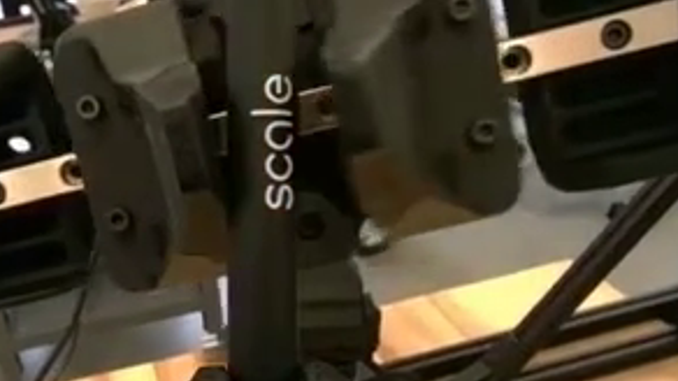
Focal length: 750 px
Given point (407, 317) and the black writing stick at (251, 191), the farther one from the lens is point (407, 317).
